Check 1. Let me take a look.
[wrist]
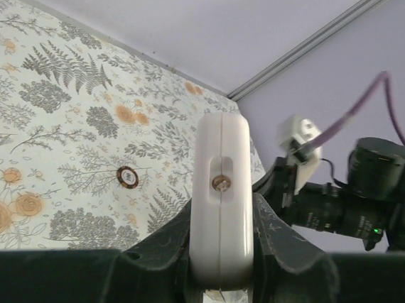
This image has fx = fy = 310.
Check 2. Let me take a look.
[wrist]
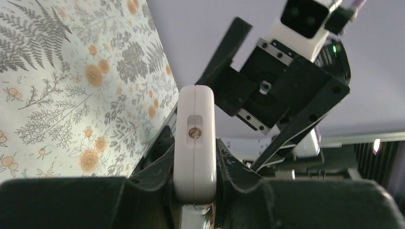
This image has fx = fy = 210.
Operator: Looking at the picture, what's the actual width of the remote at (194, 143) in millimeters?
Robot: 16 millimetres
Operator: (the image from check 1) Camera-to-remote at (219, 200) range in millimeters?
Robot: 88 millimetres
